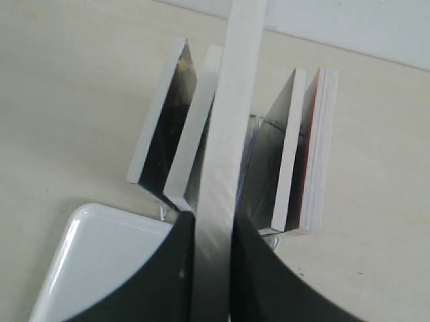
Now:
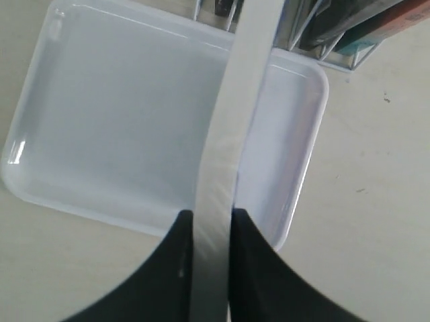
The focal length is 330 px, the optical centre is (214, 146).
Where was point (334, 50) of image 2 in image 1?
hidden
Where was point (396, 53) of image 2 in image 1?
[306, 243]
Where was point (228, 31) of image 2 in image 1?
hidden
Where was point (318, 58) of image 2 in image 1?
hidden
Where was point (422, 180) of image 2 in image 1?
out of view
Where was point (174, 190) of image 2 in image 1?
out of view
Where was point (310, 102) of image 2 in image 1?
hidden
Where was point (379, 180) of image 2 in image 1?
out of view
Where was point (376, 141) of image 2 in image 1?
hidden
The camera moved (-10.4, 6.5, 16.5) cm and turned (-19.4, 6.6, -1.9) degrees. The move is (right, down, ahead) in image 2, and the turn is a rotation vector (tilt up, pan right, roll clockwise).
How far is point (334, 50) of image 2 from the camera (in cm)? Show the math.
Same point in image 1: hidden, so can't triangulate
Depth ≈ 31.1 cm
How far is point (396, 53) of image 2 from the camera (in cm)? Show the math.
Same point in image 1: (306, 243)
Lens distortion: small
With the camera's turn undone = (306, 243) rotated by (19.4, -6.6, 1.9) degrees = (262, 130)
Parallax in x = 262 - 396 = -134 px
Pixels from centre = 262 - 214 = 48 px
Depth = (focal length × move right - pixels from centre × move ahead) / parallax = (330 × (-10.4) - 48 × 16.5) / (-134) = (-3432 - 792) / (-134) = -4224 / (-134) = 31.5 cm
